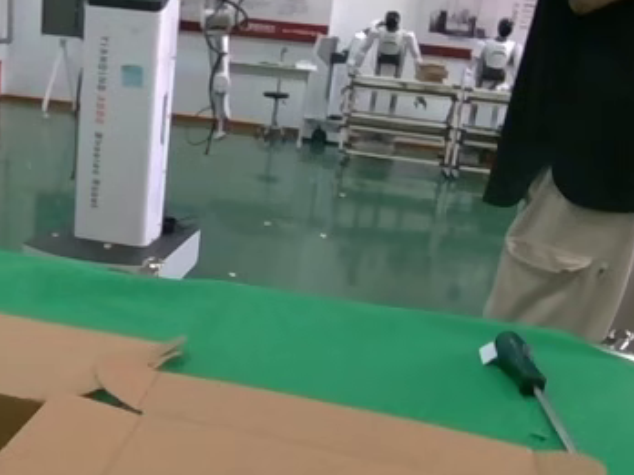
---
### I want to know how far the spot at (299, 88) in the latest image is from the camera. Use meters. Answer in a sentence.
From the lens, the spot at (299, 88) in the latest image is about 6.32 m away.

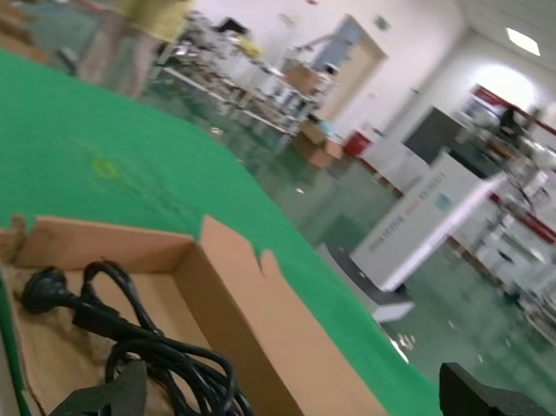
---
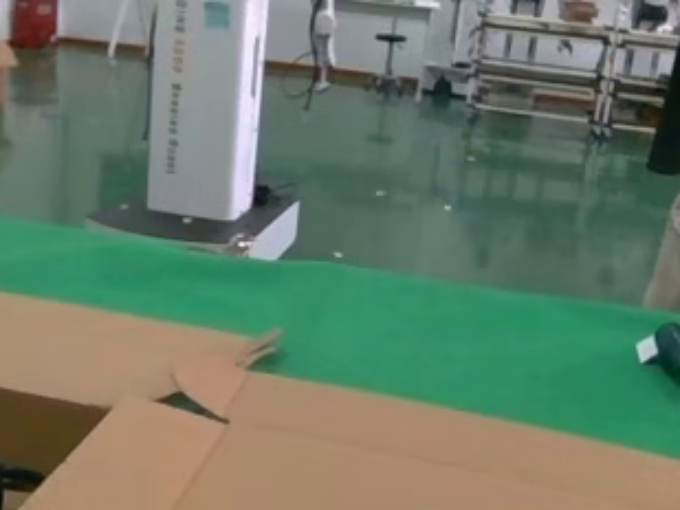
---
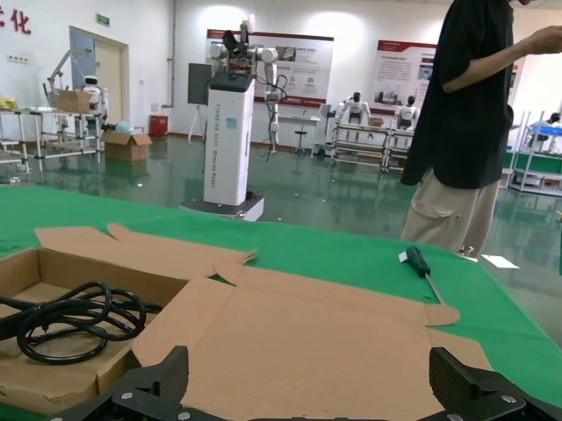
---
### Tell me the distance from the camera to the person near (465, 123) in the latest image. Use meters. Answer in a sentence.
The depth of the person near (465, 123) in the latest image is 1.16 m.

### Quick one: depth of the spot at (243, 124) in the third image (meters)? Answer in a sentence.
From where the picture was taken, the spot at (243, 124) in the third image is about 2.52 m away.

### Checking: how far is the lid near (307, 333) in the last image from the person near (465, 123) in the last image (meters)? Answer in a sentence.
The estimated distance from the person near (465, 123) in the last image to the lid near (307, 333) in the last image is 1.08 m.

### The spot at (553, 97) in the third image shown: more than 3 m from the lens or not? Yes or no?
Yes.

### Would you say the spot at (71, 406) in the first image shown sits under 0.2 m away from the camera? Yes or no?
No.

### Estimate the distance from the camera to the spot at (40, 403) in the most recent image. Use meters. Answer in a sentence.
The range from the camera to the spot at (40, 403) in the most recent image is 0.26 m.

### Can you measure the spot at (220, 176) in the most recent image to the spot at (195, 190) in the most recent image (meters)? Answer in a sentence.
The distance from the spot at (220, 176) in the most recent image to the spot at (195, 190) in the most recent image is 1.36 m.

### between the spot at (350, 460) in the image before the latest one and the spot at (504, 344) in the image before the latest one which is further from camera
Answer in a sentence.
Of the pair the spot at (350, 460) in the image before the latest one and the spot at (504, 344) in the image before the latest one, the one farther out is the spot at (504, 344) in the image before the latest one.

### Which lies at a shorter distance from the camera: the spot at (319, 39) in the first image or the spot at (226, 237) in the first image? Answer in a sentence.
Comparing the spot at (319, 39) in the first image and the spot at (226, 237) in the first image, the smaller distance from the camera belongs to the spot at (226, 237) in the first image.

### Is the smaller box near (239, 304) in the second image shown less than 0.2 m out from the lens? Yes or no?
No.

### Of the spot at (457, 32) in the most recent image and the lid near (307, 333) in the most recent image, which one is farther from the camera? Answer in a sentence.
As for the lid near (307, 333) in the most recent image and the spot at (457, 32) in the most recent image, the farther away is the spot at (457, 32) in the most recent image.

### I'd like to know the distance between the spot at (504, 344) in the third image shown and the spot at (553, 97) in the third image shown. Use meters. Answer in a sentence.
The distance of the spot at (504, 344) in the third image shown from the spot at (553, 97) in the third image shown is about 5.67 m.

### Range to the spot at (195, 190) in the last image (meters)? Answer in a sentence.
From where the picture was taken, the spot at (195, 190) in the last image is about 3.78 m away.

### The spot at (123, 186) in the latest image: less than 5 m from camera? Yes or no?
Yes.

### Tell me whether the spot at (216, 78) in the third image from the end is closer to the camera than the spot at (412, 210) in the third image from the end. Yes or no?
No.

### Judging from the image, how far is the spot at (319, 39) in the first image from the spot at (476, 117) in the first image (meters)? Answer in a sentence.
The spot at (319, 39) in the first image and the spot at (476, 117) in the first image are 1.46 m apart.

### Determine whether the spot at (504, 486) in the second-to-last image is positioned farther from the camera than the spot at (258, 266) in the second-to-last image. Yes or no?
No.

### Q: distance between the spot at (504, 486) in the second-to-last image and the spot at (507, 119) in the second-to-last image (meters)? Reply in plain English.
Straight-line distance, the spot at (504, 486) in the second-to-last image to the spot at (507, 119) in the second-to-last image: 5.84 m.

